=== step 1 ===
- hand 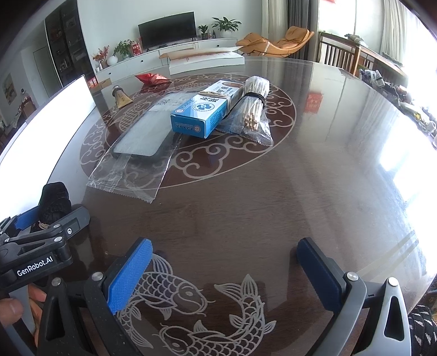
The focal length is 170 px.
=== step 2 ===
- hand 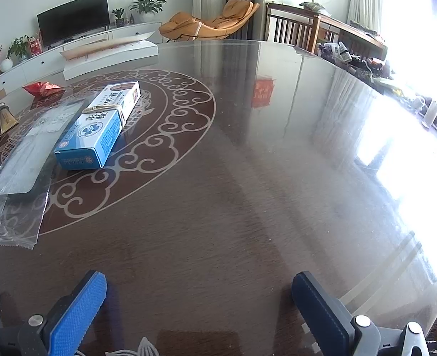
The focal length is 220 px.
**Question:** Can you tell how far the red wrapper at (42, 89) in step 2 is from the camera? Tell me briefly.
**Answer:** 26.9 cm or so.

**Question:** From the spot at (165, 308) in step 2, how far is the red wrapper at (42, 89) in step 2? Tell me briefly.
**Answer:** My estimate is 39.7 cm.

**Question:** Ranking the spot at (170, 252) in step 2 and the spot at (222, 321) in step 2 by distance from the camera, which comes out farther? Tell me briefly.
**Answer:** My answer is the spot at (170, 252) in step 2.

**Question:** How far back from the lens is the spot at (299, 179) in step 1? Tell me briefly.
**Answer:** Around 14.5 cm.

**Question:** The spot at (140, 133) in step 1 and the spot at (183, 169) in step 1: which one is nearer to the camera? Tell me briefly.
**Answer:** Closer: the spot at (183, 169) in step 1

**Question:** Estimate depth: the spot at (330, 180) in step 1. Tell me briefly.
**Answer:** Its depth is about 14.1 cm.

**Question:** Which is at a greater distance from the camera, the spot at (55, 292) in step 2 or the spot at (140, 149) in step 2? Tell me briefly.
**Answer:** It's the spot at (140, 149) in step 2.

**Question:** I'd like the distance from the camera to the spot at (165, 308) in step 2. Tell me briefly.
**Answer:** Roughly 9.5 cm from the viewpoint.

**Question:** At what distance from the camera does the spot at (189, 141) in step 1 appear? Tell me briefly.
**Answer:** About 19.0 cm from the camera.

